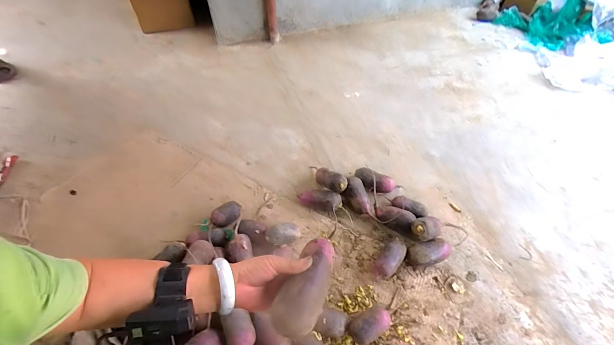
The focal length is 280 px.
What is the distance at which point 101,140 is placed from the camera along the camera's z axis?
3.691 ft

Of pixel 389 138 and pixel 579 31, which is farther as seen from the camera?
pixel 579 31

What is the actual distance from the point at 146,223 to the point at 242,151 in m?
0.400

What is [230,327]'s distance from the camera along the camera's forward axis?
1.832 ft

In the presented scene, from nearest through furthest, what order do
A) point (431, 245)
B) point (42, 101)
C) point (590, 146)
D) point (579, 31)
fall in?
point (431, 245), point (590, 146), point (42, 101), point (579, 31)

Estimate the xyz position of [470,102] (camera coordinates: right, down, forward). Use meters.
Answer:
(0.709, -0.303, 1.211)

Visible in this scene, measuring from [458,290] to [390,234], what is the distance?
217 mm

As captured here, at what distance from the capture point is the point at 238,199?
0.914m

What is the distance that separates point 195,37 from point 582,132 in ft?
7.019

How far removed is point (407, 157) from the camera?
1034 mm

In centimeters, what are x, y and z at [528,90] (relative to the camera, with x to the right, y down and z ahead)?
(100.1, -37.3, 126.4)

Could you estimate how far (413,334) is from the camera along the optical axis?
2.163ft

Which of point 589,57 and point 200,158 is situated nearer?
point 200,158

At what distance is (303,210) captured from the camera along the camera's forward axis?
2.888 feet

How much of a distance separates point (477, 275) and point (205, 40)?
1946 millimetres

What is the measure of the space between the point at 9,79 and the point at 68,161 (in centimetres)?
89.8

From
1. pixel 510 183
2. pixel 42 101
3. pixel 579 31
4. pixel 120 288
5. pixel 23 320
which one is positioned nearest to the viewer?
pixel 23 320

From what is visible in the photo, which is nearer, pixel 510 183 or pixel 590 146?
pixel 510 183

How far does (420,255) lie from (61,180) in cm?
119.5

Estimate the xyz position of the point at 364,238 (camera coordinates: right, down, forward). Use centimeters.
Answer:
(17.0, 19.4, 81.7)

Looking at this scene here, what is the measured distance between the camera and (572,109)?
118.3cm

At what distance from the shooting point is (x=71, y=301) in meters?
0.282

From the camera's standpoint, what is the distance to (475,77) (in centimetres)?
132.4
